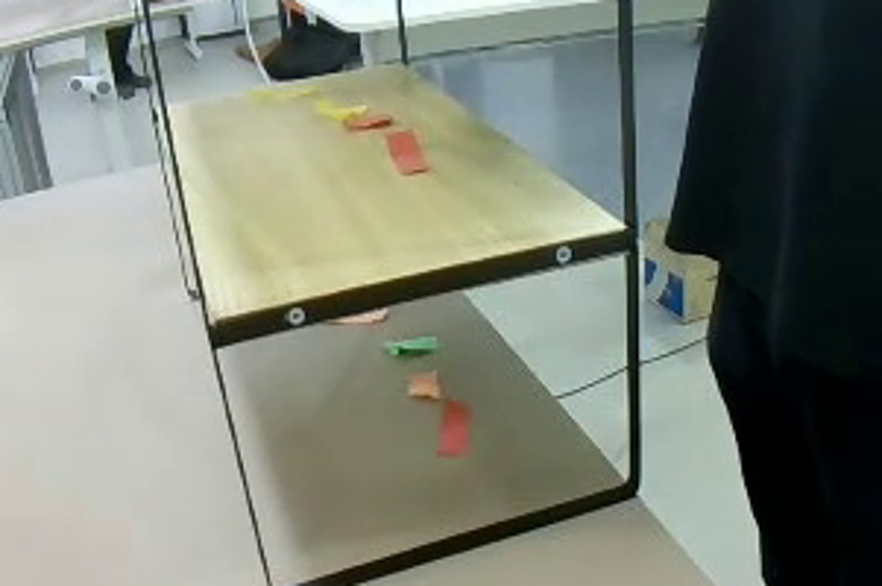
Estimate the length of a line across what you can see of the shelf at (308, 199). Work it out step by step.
Actual size ≈ 20.1 cm
Opposite edges: (189, 227), (526, 150)
Size in pixels = √((526 - 189)² + (227 - 150)²) = 346 px
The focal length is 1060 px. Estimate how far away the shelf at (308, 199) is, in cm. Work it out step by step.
Distance = focal length × actual size / size in pixels = 1060 × 20.1 / 346 = 61.6 cm
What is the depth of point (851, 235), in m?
0.643
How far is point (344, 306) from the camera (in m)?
0.470
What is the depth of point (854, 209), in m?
0.635
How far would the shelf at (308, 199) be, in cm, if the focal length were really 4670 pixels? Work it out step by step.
Distance = focal length × actual size / size in pixels = 4670 × 20.1 / 346 = 271.3 cm
